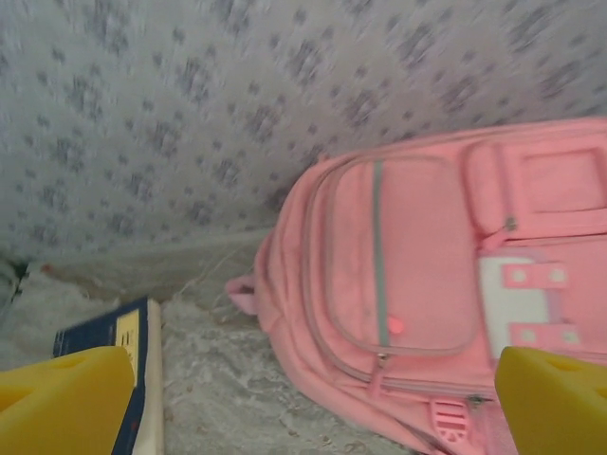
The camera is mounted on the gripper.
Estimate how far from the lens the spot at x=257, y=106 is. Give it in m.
Somewhere near 0.413 m.

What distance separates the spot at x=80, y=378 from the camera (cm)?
The camera is 7.5 cm from the spot at x=80, y=378.

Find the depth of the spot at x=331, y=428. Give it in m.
Depth: 0.373 m.

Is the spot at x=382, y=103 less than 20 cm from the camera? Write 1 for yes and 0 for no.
0

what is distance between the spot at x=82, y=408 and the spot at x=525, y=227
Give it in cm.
That's roughly 40.8 cm.

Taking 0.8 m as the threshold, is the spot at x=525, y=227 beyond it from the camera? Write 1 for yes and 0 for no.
0

